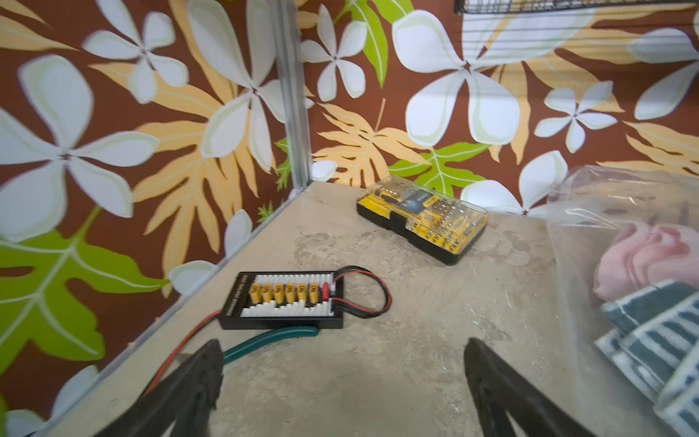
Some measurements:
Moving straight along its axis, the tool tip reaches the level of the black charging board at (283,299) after 0.153 m.
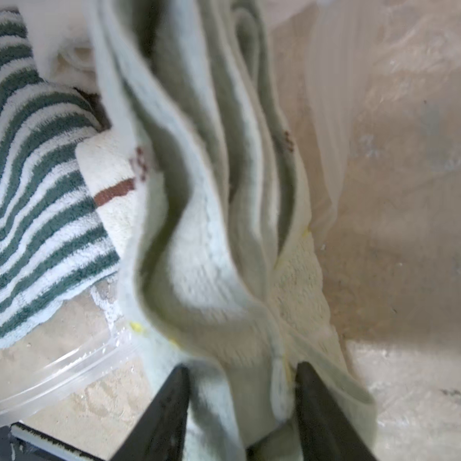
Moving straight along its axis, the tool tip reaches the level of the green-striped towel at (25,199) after 0.079 m.
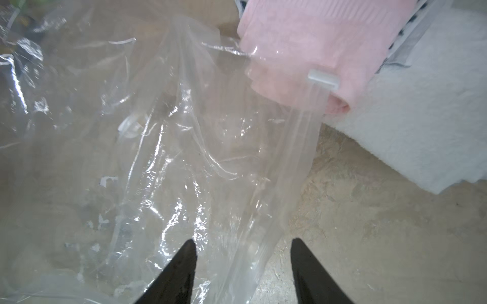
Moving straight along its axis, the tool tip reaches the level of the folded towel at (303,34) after 0.168 m.
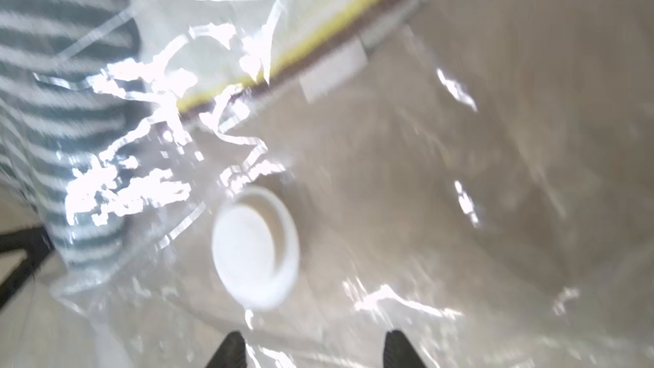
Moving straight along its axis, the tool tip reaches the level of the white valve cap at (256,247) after 0.057 m.
